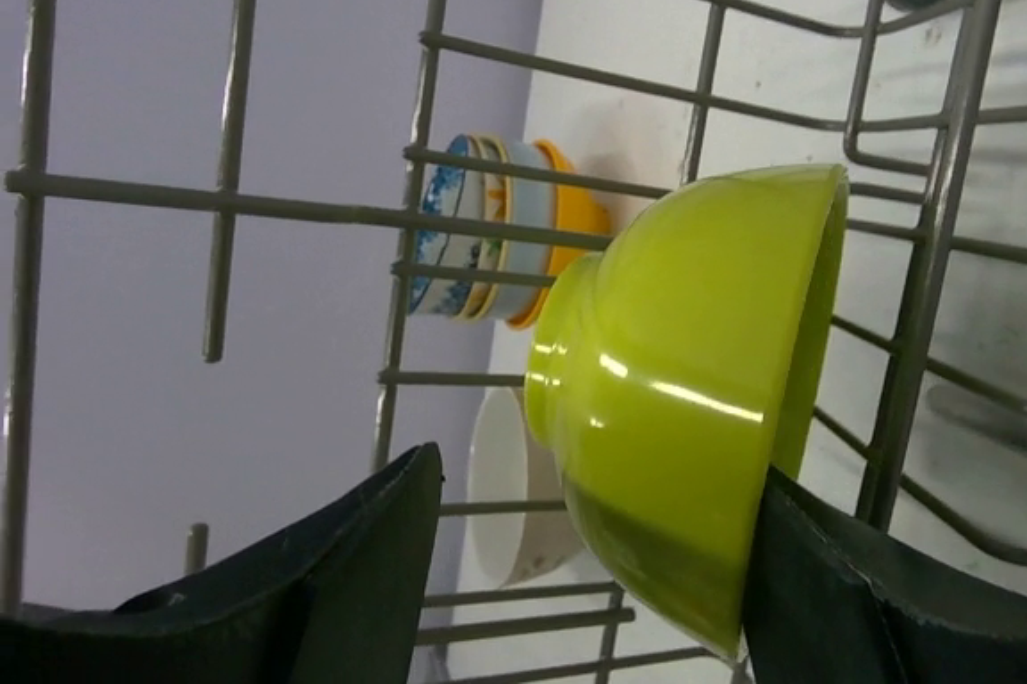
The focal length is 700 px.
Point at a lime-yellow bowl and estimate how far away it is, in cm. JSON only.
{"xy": [674, 364], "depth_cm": 11.1}
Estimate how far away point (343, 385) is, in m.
0.681
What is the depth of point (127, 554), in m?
0.637
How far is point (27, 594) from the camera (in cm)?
61.4
